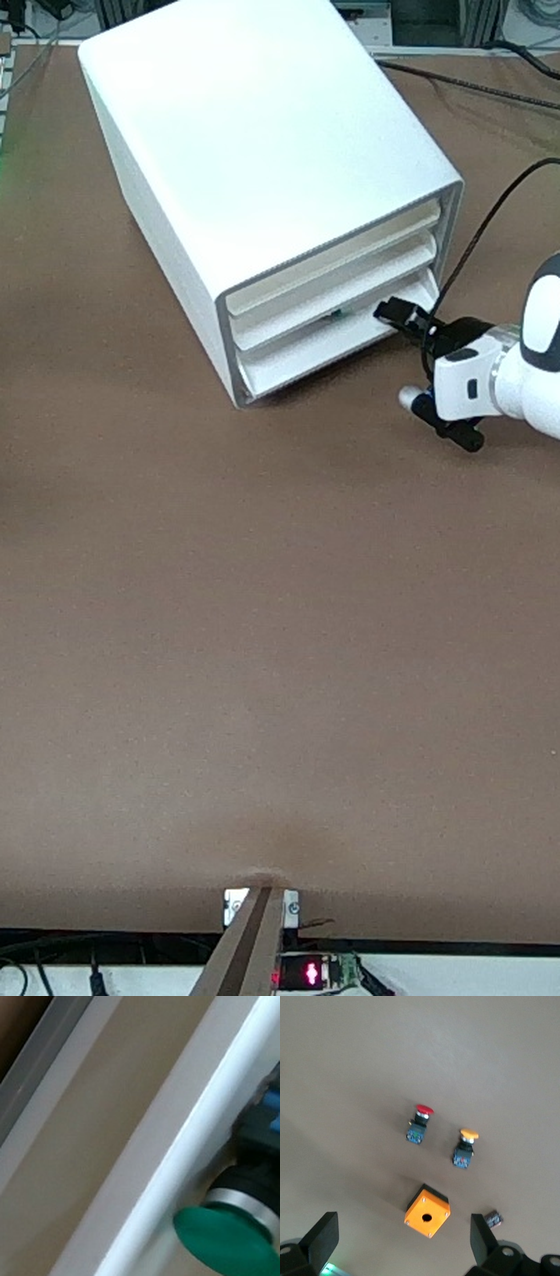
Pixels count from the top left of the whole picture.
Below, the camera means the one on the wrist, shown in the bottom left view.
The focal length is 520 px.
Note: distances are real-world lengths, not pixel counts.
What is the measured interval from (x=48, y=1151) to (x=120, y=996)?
0.218 ft

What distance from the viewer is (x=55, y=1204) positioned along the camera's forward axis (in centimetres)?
19.5

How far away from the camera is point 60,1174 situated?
0.196 m

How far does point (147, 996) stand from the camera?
0.686 ft

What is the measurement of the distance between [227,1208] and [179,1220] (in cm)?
1.7

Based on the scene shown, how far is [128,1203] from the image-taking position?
0.465ft

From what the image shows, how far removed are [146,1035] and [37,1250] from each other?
0.094 metres

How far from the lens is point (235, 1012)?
15.6 centimetres

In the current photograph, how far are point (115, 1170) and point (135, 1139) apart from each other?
10 mm

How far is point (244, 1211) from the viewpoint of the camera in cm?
18.0

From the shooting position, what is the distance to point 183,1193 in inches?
7.22

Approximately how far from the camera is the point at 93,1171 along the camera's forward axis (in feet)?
0.651

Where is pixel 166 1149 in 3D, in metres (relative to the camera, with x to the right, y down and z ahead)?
(0.006, 0.004, 0.145)

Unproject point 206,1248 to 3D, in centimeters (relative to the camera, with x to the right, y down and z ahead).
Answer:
(2.2, 3.9, 18.7)

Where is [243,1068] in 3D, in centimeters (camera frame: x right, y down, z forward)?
(3.2, -2.2, 17.6)

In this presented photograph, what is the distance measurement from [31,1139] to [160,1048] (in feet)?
0.209

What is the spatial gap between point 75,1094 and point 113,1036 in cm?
2.7

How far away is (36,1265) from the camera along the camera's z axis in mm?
192
